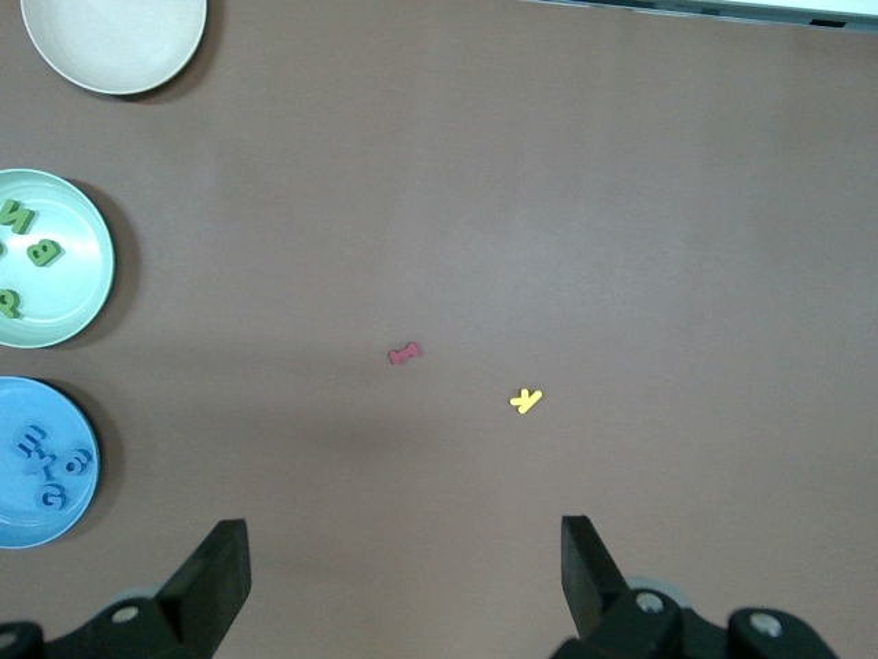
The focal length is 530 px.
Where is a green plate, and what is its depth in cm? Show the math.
Position in the image: (62, 294)
Opposite edges: (56, 177), (56, 342)
Apparent size = 342 - 177 = 165 px
True size ~ 18.3 cm
Distance from the camera = focal length * true size / apparent size = 530 * 18.3 / 165 = 58.8 cm
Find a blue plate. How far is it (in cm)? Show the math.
Position in the image: (50, 460)
Opposite edges: (50, 387), (50, 540)
Apparent size = 540 - 387 = 153 px
True size ~ 17.4 cm
Distance from the camera = focal length * true size / apparent size = 530 * 17.4 / 153 = 60.3 cm
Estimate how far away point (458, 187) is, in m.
0.599
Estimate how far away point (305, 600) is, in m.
0.627
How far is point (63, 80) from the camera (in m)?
0.598
